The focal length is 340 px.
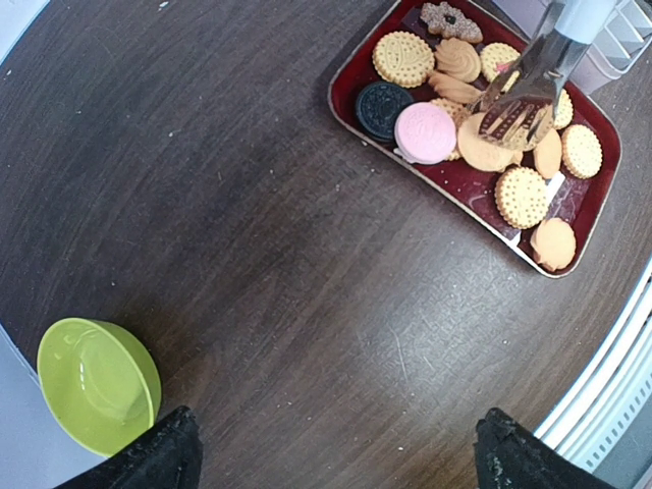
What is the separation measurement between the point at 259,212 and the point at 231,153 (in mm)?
51

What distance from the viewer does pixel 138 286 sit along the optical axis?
0.798 ft

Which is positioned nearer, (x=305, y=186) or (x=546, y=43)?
(x=546, y=43)

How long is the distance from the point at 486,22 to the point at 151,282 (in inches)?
13.91

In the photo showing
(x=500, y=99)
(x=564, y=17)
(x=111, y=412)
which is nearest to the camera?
(x=564, y=17)

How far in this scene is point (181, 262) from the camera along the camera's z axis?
244mm

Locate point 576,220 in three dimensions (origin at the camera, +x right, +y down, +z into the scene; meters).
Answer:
(0.208, -0.030, 0.245)

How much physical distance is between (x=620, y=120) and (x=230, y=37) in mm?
383

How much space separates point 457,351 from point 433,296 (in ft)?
0.165

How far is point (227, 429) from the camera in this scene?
0.249 m

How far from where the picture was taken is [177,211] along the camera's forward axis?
242 millimetres

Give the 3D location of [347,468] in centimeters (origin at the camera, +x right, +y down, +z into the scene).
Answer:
(1.1, 18.0, 25.2)

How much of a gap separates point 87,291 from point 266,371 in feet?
0.563

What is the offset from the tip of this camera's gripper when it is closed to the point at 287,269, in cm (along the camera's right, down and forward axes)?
(-3.5, -4.3, 15.3)

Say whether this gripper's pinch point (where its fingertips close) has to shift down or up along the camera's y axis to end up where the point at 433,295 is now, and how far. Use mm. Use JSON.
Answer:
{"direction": "up", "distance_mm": 23}

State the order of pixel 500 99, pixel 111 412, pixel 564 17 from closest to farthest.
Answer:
pixel 564 17 < pixel 500 99 < pixel 111 412

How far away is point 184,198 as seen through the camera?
0.795 feet

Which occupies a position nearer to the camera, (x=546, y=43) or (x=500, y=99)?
(x=546, y=43)

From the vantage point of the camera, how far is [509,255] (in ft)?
0.819

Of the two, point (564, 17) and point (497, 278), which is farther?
point (497, 278)

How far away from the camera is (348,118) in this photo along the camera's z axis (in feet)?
0.760

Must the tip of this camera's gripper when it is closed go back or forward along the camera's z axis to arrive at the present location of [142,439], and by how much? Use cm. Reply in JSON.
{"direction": "back", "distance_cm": 2.4}

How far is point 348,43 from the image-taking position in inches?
9.48

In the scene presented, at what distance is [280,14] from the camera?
0.238m

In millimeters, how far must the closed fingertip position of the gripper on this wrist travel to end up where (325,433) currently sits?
182

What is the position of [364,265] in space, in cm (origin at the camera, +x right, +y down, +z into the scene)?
(2.1, 0.7, 24.7)

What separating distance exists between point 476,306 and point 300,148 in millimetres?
180
